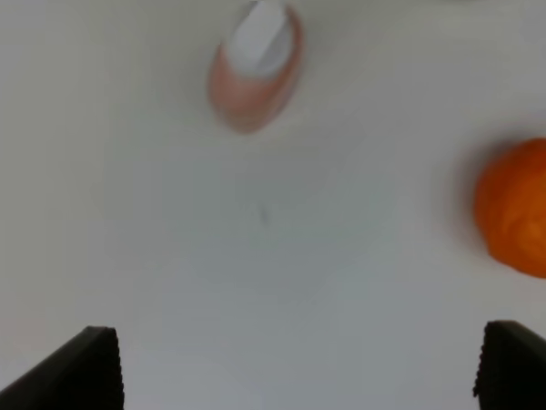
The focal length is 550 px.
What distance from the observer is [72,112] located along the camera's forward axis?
1.092 ft

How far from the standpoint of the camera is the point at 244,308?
0.327 metres

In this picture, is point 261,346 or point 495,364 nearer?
point 495,364

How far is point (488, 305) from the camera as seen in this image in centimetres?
32.1

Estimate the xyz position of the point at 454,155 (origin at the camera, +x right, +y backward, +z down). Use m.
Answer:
(0.104, -0.318, -0.028)

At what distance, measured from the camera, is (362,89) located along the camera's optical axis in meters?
0.322

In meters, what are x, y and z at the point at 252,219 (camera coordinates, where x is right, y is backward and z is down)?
(-0.012, -0.326, 0.008)

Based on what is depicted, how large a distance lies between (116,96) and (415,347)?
0.749 feet

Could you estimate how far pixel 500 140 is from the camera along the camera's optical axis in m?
0.317

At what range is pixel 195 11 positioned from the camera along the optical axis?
0.328m

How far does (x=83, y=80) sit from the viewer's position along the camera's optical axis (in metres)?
0.332

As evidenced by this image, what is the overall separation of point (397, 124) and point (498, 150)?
59 mm

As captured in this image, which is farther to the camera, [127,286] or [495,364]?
[127,286]

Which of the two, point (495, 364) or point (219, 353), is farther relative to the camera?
point (219, 353)

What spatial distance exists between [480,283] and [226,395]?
161 mm

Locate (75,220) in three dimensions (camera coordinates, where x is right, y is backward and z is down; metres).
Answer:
(-0.117, -0.333, 0.009)

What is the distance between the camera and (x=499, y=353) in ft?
0.355

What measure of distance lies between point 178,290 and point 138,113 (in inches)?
4.23

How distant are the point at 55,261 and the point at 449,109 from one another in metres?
0.248

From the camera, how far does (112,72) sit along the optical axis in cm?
33.1

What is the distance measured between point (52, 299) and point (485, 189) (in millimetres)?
258
